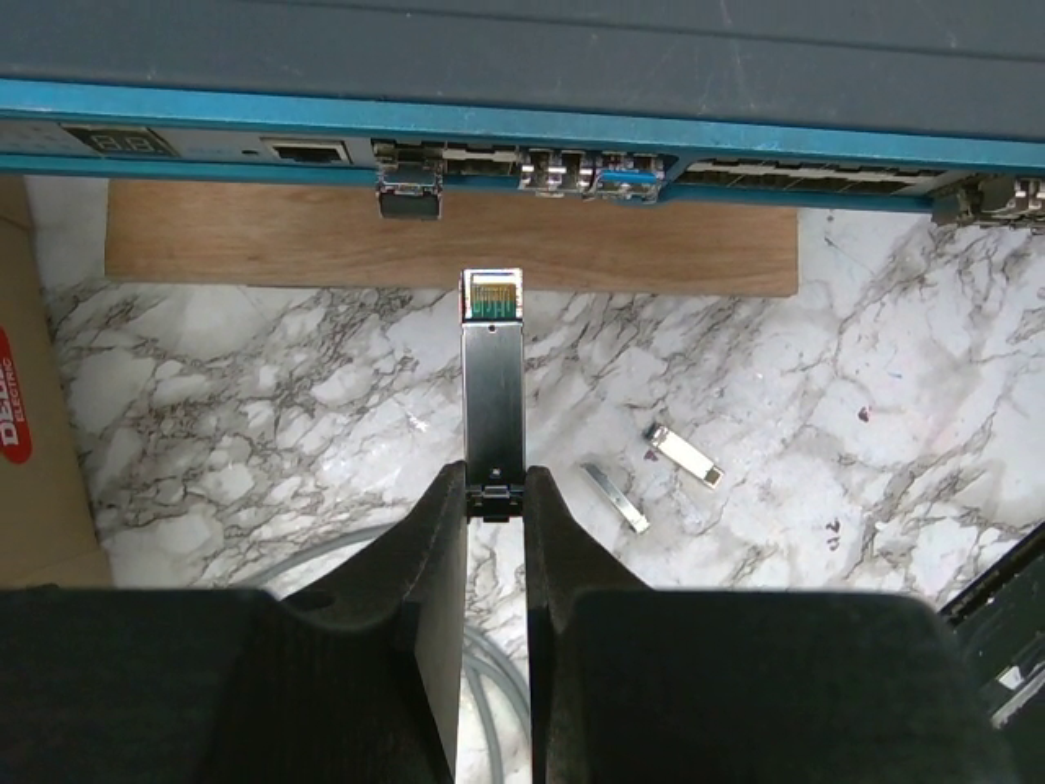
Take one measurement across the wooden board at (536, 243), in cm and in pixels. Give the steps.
Actual size ≈ 43.6 cm
Edges: (109, 230), (796, 251)
Apparent size = √((796 − 109)² + (251 − 230)²) = 687 px
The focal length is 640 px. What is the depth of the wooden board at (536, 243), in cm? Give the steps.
Depth = focal length × actual size / apparent size = 640 × 43.6 / 687 = 40.6 cm
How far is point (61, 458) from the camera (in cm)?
36.8
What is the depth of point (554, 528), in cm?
10.3
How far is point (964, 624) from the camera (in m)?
0.439
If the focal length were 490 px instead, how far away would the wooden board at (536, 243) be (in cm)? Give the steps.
Depth = focal length × actual size / apparent size = 490 × 43.6 / 687 = 31.1 cm
